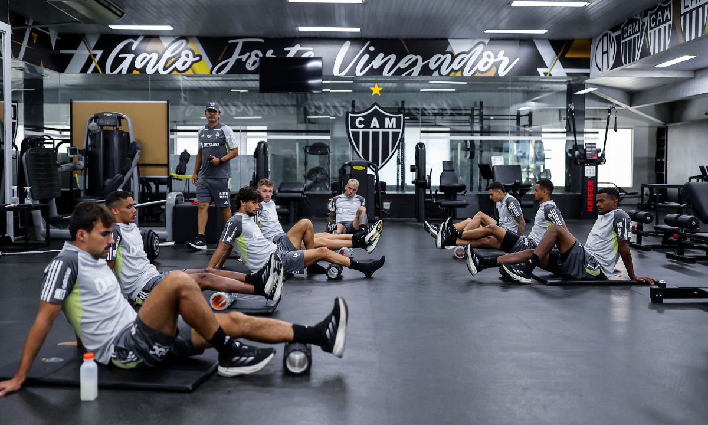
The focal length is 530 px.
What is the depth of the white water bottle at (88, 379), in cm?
201.0
